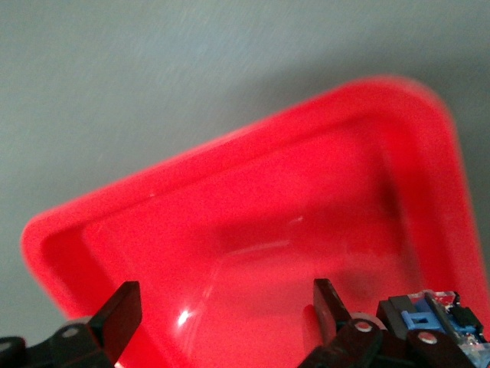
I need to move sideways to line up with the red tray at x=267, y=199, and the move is 23 millimetres to the right.
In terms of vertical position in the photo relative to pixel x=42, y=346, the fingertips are further up.
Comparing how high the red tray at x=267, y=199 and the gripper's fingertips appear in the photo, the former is higher.
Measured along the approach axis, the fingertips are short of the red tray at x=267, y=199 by 25 millimetres.
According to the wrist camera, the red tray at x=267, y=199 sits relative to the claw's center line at 53 millimetres up.
